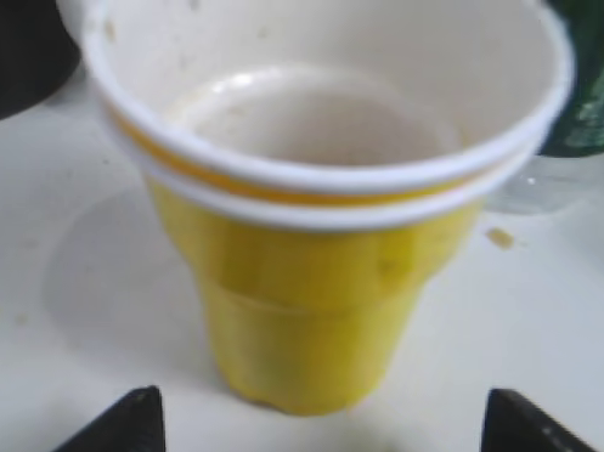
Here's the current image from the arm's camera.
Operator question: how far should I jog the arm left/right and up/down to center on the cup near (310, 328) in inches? left by 0.1 inches, then up by 1.1 inches
